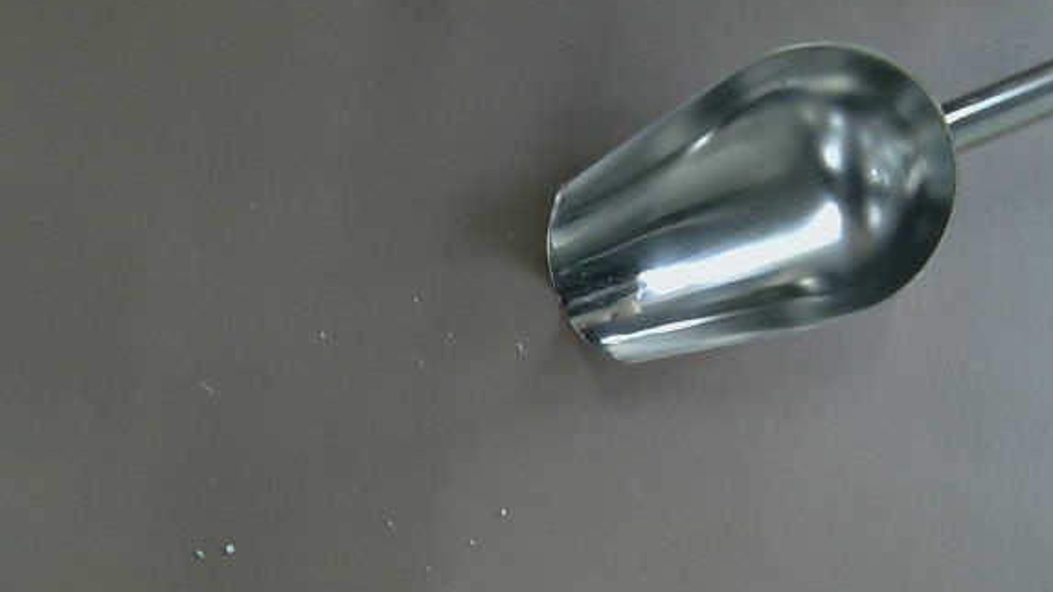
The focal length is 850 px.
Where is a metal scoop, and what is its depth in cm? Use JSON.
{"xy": [781, 201], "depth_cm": 30.8}
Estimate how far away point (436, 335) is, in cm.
32.9
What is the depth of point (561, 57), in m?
0.339
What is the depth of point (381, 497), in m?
0.325
